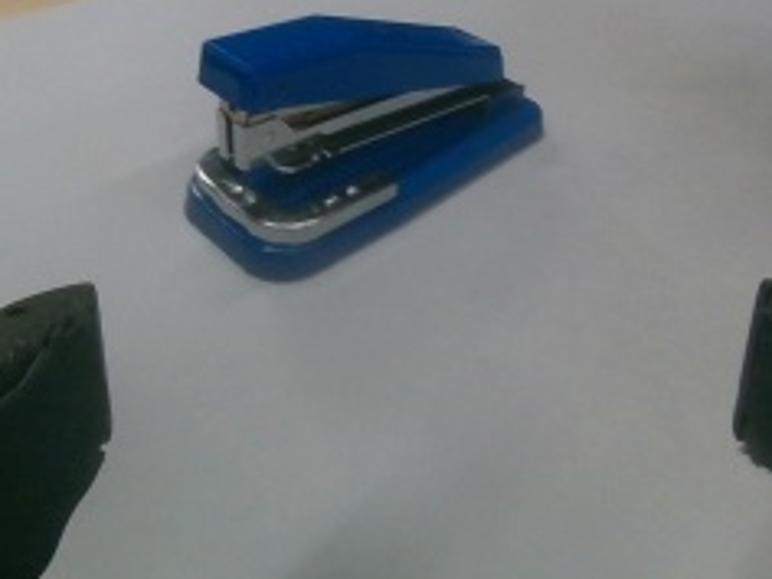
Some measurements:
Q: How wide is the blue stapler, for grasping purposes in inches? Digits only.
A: 2.7
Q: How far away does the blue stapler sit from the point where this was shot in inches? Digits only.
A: 8.9
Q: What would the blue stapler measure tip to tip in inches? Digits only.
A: 4.3
